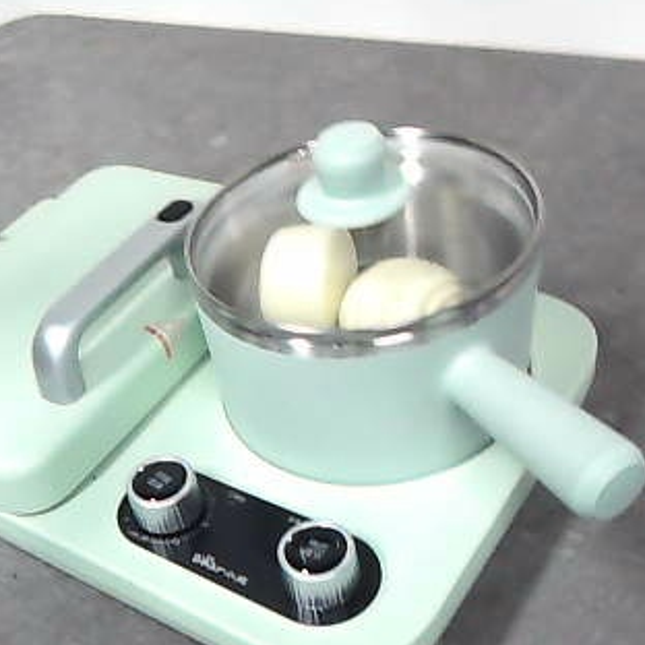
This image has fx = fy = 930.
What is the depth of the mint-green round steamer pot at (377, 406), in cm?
42.1
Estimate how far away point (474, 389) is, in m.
0.378
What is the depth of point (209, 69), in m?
0.908
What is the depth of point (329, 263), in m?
0.444
